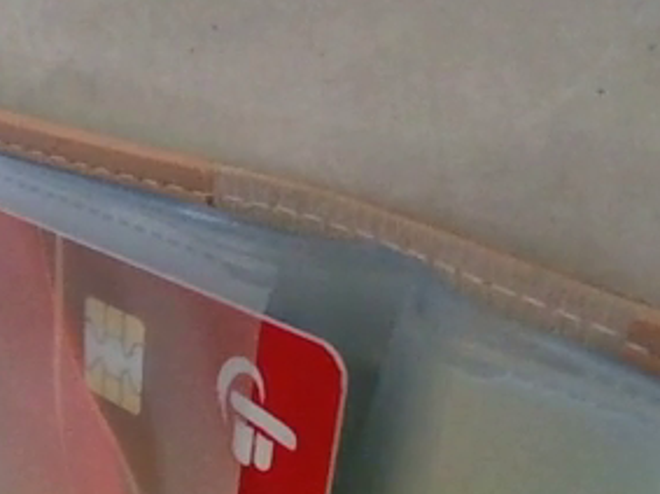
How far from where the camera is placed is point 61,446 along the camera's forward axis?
0.345ft

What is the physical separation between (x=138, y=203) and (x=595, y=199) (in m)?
0.046

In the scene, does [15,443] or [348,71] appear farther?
[15,443]

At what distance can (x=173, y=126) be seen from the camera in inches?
3.92

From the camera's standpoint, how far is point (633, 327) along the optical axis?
0.078m

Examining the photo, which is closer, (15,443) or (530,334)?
(530,334)

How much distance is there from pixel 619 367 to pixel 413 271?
0.79 inches

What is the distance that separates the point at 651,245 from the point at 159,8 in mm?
54

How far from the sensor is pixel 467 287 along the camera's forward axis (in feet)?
0.276

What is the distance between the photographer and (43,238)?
10.1 centimetres

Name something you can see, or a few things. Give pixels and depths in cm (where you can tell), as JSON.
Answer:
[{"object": "clear pocket", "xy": [89, 432]}, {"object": "red card", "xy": [285, 457], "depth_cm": 8.2}]

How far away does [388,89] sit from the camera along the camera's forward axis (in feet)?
0.284

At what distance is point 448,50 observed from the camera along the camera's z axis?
8.3cm

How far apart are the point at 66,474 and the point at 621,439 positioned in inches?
2.55

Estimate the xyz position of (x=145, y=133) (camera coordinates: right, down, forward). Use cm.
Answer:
(-2.1, -1.3, 10.2)

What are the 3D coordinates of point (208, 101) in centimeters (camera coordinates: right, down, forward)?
(-1.3, -1.5, 9.7)

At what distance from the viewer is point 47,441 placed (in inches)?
4.19
